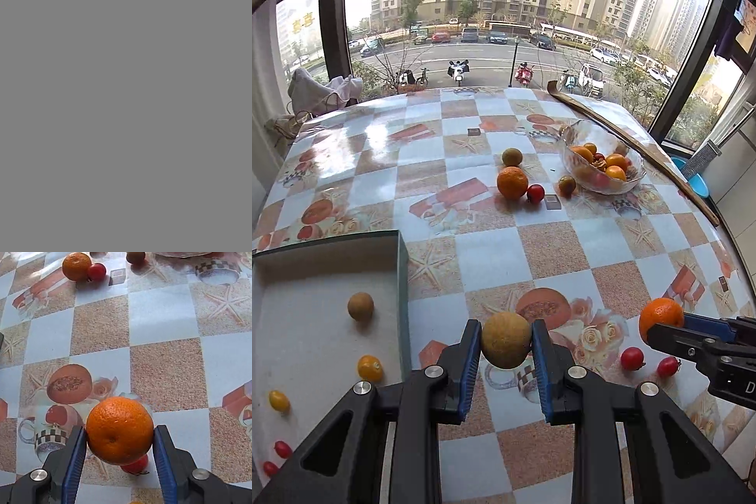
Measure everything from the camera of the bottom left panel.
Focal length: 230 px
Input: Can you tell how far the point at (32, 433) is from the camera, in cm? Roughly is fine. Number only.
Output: 22
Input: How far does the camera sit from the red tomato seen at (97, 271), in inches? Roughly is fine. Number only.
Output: 9
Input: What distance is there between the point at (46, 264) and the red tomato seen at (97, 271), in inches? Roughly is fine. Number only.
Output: 5
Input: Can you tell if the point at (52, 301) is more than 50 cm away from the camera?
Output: No.
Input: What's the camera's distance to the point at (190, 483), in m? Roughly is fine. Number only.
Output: 0.07
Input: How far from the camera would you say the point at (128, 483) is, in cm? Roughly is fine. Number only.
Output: 18
